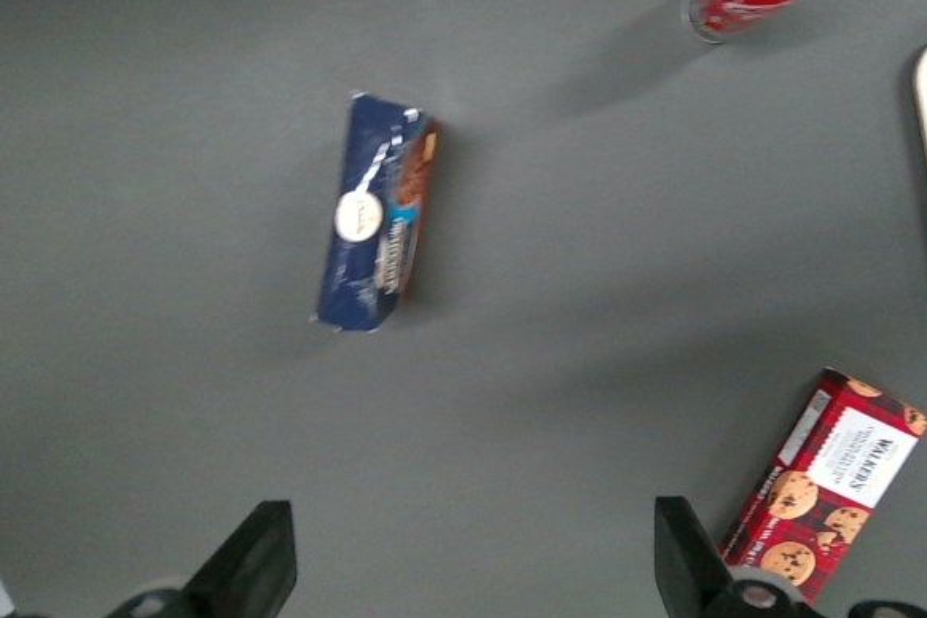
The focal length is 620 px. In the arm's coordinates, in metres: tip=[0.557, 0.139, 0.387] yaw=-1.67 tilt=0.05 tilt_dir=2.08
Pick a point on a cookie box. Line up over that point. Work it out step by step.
Cookie box: at (379, 212)
Where the gripper would land: (512, 285)
Offset right in the image ≈ -0.084 m
Offset up in the image ≈ 0.063 m
Image right, in the arm's axes = (cos(yaw), sin(yaw)) = (cos(-1.67), sin(-1.67)) = (-0.099, -0.995)
Image up, in the arm's axes = (-sin(yaw), cos(yaw)) = (0.995, -0.099)
Move = offset right × image right + offset up × image up = -0.084 × (-0.099, -0.995) + 0.063 × (0.995, -0.099) = (0.071, 0.077) m
Target = tip + move = (0.557, 0.139) + (0.071, 0.077) = (0.628, 0.216) m
Length of the move = √(0.071² + 0.077²) = 0.105 m
Lined up already (within 0.02 m)? 0.105 ≥ 0.02, so no
